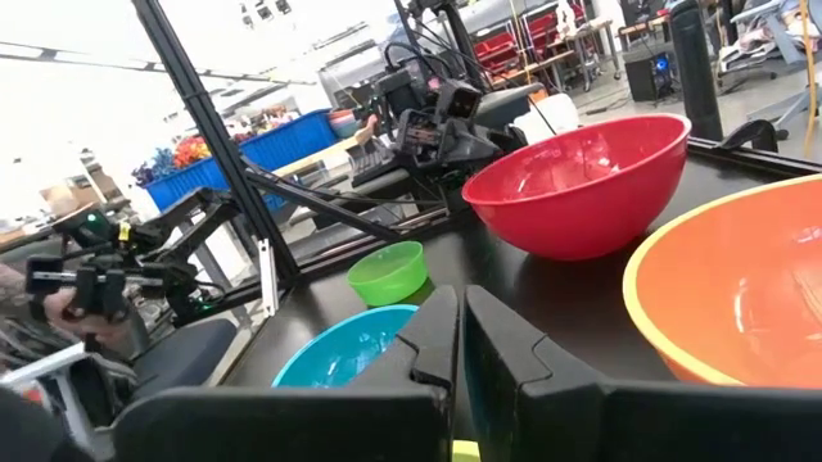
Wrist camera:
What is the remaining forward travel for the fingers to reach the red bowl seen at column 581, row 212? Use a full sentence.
The red bowl seen at column 581, row 212 lies ahead of the gripper tips, along the gripper axis, by 278 mm.
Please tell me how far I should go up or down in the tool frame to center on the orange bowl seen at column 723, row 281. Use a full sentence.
The gripper's vertical error to the orange bowl seen at column 723, row 281, expressed in its own frame, is 74 mm down.
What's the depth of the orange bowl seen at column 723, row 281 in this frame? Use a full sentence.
The camera depth at the orange bowl seen at column 723, row 281 is 282 mm.
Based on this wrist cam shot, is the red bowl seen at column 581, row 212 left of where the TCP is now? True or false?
false
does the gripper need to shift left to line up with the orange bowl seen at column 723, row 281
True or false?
false
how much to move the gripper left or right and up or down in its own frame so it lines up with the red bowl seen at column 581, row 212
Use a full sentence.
To center the red bowl seen at column 581, row 212 on the tool axis, the gripper moves 147 mm right and 63 mm down.
